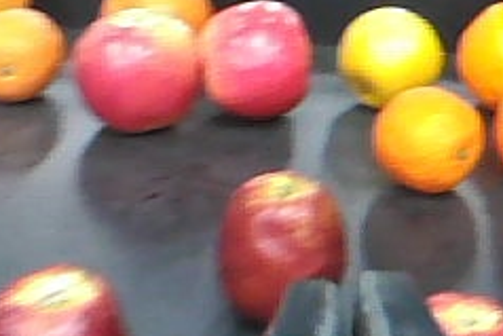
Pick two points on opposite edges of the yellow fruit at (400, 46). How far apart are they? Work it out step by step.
Physical size ~ 8.6 cm
Edges: (340, 73), (437, 30)
Apparent size = sqrt((437 - 340)**2 + (73 - 30)**2) = 106 px
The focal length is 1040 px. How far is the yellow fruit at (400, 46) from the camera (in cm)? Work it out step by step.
Depth = focal length * physical size / apparent size = 1040 * 8.6 / 106 = 84.4 cm
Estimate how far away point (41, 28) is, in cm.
82.8
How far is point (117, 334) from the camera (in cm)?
45.8
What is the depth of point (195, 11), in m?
0.885
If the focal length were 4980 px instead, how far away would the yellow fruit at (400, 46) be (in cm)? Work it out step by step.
Depth = focal length * physical size / apparent size = 4980 * 8.6 / 106 = 404.0 cm
